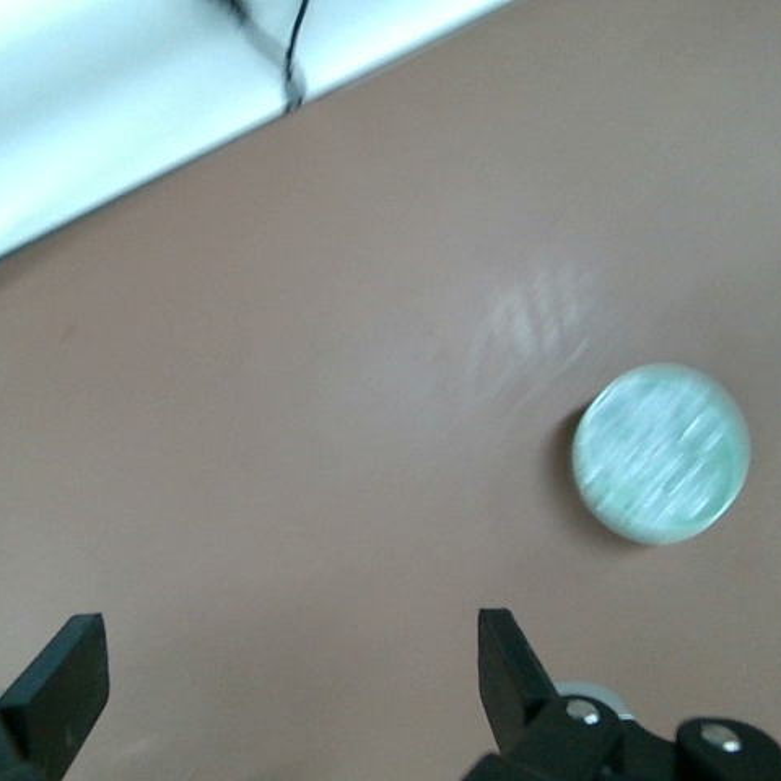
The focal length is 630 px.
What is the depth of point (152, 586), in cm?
54.9
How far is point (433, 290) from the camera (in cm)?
58.4
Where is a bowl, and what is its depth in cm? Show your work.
Location: (661, 451)
Edges: (600, 393), (722, 515)
Size in the image = sqrt((722 - 600)^2 + (515 - 393)^2) = 173 px
Physical size ≈ 13.6 cm
Distance from the camera = focal length * physical size / size in the image = 630 * 13.6 / 173 = 49.5 cm
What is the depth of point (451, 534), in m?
0.552
